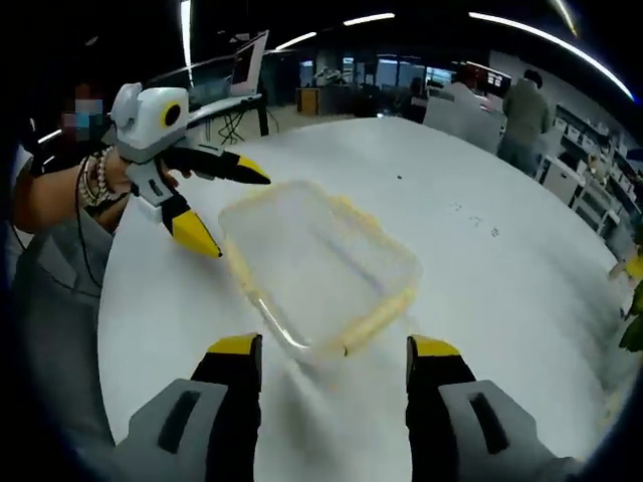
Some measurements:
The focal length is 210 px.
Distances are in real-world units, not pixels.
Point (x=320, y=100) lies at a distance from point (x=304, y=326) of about 534.4 centimeters.
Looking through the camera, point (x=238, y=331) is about 17.3 centimeters away.
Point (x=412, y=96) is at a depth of 365.0 centimeters.
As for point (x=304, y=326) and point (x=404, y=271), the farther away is point (x=404, y=271).
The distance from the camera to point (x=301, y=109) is 442.5 centimeters.
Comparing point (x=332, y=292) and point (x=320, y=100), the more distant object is point (x=320, y=100).
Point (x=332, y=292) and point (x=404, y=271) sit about 8.3 centimeters from each other.
